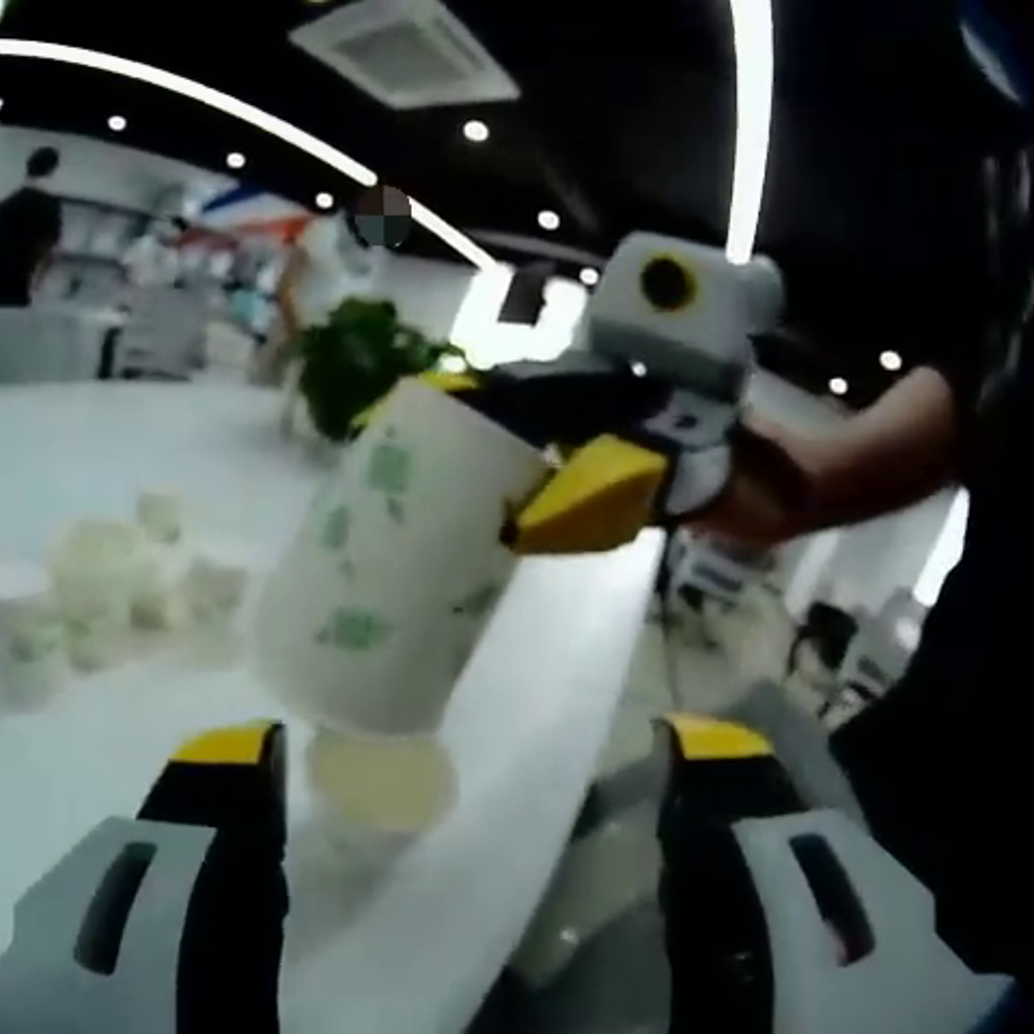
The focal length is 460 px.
How much is the width of the paper cup at pixel x=375, y=608?
(A) 11.8 cm
(B) 5.4 cm
B
The paper cup at pixel x=375, y=608 vs the green plant, which is nearer the lens?
(A) the paper cup
(B) the green plant
A
